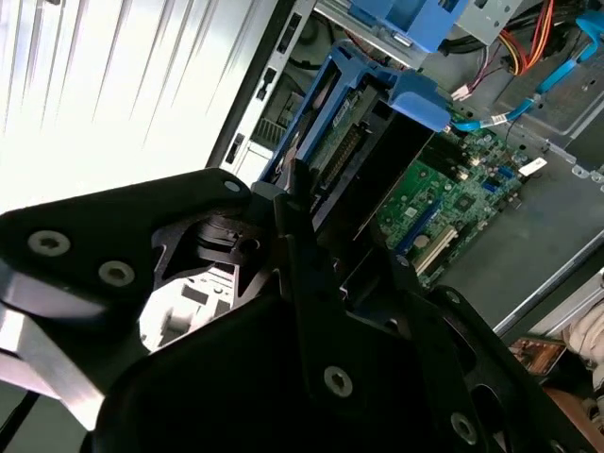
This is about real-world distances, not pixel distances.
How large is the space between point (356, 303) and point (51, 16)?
46.0cm

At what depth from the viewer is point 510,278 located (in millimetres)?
434

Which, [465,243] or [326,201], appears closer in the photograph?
[326,201]

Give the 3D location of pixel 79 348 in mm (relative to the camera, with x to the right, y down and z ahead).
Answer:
(-39, 22, 65)

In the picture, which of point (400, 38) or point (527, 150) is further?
point (527, 150)

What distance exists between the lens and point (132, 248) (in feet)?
0.245

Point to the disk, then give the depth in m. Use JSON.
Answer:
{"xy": [349, 150], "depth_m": 0.130}

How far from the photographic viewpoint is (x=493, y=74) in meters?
0.409

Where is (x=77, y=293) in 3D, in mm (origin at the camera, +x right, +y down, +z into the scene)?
(-38, 12, 63)

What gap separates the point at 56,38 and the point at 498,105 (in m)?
0.497

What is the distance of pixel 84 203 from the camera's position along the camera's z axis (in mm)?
79

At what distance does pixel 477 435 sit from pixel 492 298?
1.405 ft

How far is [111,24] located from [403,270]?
42.7cm

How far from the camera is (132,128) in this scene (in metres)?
0.453

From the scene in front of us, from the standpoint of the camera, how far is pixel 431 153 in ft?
1.450

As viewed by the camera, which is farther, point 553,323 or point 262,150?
point 553,323

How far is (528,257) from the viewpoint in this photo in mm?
420

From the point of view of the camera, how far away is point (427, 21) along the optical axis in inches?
9.49
